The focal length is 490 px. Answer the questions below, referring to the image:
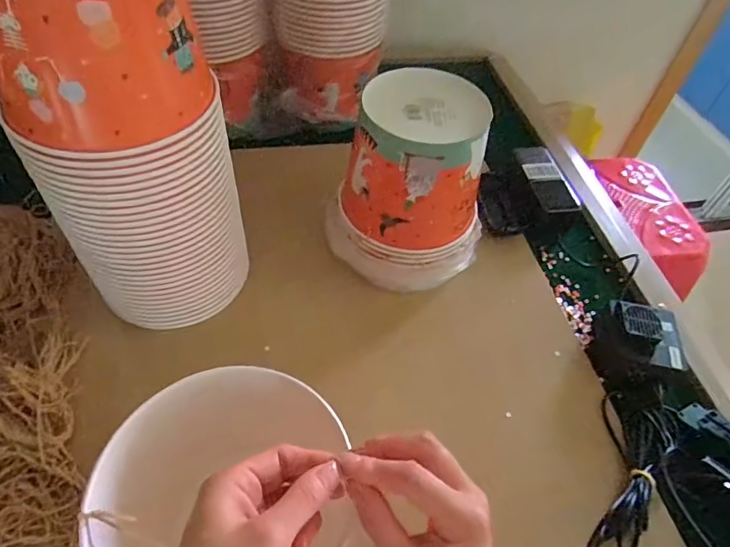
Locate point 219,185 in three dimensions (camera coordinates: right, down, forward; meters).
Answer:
(-0.141, -0.085, 0.471)

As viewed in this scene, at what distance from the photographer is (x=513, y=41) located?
1331mm

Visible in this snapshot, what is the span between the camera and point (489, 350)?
1.899 ft

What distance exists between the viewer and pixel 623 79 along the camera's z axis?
4.340ft

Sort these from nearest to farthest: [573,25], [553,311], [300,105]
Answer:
1. [553,311]
2. [300,105]
3. [573,25]

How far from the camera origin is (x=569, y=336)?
55.4 cm

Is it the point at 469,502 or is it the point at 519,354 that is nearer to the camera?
the point at 469,502

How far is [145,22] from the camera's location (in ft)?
1.04

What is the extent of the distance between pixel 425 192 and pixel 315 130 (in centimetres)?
32.9

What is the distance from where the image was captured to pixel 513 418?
1.779 feet

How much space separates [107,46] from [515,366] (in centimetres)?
48.6

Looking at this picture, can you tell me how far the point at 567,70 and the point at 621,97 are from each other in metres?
0.17

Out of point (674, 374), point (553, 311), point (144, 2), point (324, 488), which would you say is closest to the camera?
point (324, 488)

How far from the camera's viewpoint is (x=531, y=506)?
502 millimetres

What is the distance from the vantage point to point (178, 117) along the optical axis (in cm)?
36.6

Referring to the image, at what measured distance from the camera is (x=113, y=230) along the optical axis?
411 mm

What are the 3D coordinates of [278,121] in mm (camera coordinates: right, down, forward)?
(-131, -231, 739)

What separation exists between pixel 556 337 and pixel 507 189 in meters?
0.23

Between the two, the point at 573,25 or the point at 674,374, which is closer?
the point at 674,374

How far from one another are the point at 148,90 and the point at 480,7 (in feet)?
4.02

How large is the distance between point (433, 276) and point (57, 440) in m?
0.41

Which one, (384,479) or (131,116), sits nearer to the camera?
(384,479)

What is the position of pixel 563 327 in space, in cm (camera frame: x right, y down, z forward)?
(22.7, 6.1, 55.9)
